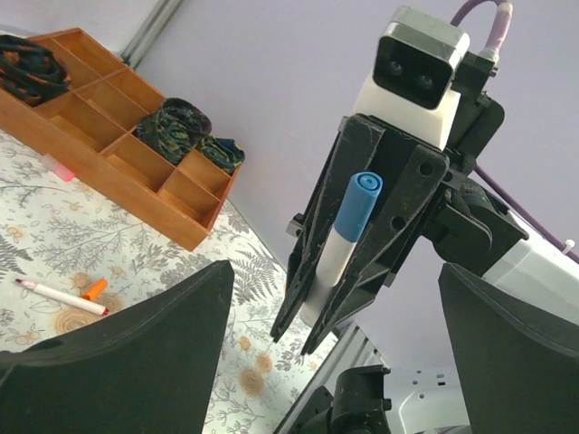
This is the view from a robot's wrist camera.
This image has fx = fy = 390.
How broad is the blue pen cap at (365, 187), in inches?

Around 0.5in across.

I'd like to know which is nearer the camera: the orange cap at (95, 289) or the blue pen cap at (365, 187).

Looks like the blue pen cap.

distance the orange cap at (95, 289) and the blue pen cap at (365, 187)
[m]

Best guess: 0.403m.

